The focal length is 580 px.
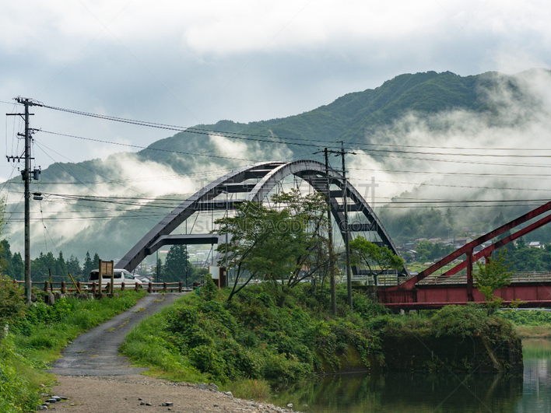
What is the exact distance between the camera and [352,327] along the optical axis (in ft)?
135

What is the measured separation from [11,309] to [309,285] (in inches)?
1220

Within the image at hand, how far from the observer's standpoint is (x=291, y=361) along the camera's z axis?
111ft

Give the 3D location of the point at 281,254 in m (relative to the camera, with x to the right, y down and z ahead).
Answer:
(0.39, 3.21, 38.62)

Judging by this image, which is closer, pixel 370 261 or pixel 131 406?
pixel 131 406

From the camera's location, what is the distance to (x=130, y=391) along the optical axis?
640 inches

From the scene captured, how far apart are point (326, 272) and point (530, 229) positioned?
1691 centimetres

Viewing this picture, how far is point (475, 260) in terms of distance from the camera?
47780mm

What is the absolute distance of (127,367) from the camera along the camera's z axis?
21.0 m

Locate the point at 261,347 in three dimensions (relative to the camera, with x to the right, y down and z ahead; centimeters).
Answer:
(-77, 798, 3299)

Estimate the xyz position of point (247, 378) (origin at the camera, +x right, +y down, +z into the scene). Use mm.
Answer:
(-1338, 8120, 27496)

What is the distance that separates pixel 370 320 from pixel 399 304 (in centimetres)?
619

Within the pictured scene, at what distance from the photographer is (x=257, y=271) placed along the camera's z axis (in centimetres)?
3768

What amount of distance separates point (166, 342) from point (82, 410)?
1209cm

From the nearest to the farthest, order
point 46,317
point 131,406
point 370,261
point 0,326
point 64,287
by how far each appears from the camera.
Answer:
point 131,406 < point 0,326 < point 46,317 < point 64,287 < point 370,261

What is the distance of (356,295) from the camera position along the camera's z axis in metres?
49.3

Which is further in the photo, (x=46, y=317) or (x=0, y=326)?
(x=46, y=317)

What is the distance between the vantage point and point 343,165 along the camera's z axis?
44.8m

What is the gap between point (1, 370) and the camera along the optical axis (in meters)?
13.8

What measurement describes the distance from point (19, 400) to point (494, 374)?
33.5 m

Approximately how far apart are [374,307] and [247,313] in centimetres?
1619

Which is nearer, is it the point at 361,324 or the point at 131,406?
the point at 131,406

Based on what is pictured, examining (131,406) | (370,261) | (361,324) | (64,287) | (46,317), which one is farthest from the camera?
(370,261)
